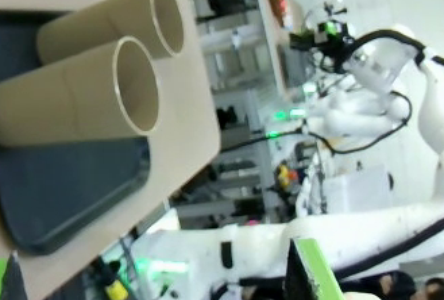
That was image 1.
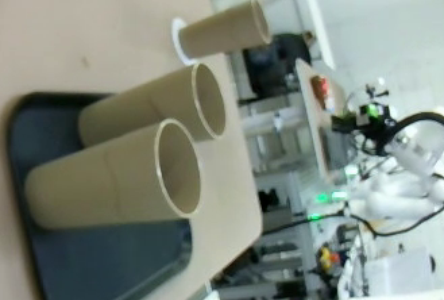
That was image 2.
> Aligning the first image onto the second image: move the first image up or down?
down
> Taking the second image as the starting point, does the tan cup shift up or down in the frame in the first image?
up
